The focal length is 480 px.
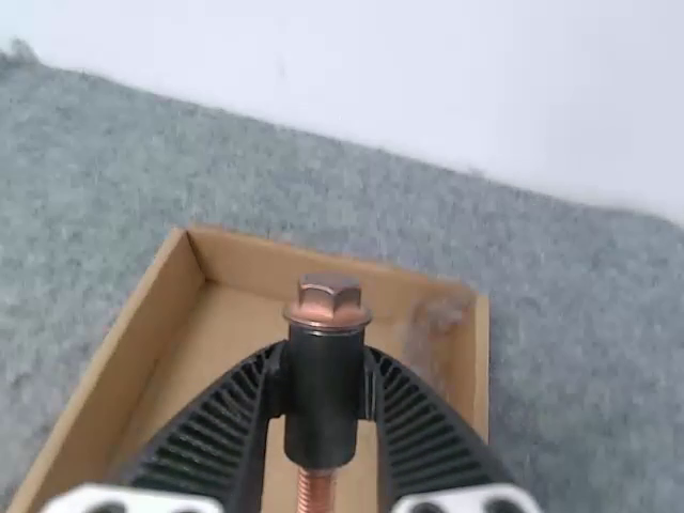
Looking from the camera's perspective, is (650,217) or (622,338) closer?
(622,338)

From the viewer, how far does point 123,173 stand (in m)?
0.310

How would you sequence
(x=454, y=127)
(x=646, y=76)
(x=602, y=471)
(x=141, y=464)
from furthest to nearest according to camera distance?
1. (x=454, y=127)
2. (x=646, y=76)
3. (x=602, y=471)
4. (x=141, y=464)

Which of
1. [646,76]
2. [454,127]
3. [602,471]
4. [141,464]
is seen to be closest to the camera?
[141,464]

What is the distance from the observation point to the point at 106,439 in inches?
7.98

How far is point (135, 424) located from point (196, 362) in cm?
3.8

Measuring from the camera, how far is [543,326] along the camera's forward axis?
267mm

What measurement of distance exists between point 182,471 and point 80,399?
0.130 m

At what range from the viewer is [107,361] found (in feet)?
0.637

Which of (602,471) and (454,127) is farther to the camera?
(454,127)

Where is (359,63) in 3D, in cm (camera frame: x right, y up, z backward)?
(0.4, 12.2, -30.5)

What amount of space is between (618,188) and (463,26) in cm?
15.3

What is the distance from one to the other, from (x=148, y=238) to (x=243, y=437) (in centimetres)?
22.3

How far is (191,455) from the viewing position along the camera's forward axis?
0.081 metres

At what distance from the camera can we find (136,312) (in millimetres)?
210

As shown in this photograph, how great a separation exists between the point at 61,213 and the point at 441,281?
226 mm

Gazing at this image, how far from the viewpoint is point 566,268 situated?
0.295m

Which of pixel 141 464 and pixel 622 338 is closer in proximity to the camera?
pixel 141 464

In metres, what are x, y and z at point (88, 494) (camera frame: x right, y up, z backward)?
(-0.039, -0.035, -0.071)

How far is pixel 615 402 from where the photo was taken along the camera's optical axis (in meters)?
0.242

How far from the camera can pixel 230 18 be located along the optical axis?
0.996 feet

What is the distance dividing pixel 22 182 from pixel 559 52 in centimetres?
32.7

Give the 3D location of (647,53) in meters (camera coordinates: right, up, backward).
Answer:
(0.157, 0.109, -0.257)
